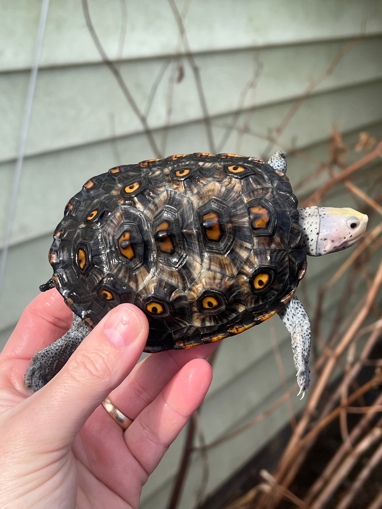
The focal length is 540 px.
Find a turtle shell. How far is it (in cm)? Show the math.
Location: (182, 247)
Endpoints: (49, 255), (302, 239)
Span in the image = √((302 - 49)² + (255 - 239)²) = 254 px
True span ≈ 12.1 cm
Depth = focal length · true span / span in the image = 540 · 12.1 / 254 = 25.7 cm
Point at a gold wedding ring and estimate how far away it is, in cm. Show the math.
Location: (116, 414)
Endpoints: (104, 400), (128, 427)
Span in the image = √((128 - 104)² + (427 - 400)²) = 36 px
True span ≈ 2.0 cm
Depth = focal length · true span / span in the image = 540 · 2.0 / 36 = 30.0 cm
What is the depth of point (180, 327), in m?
0.260
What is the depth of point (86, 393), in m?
0.217
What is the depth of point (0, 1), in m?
0.287
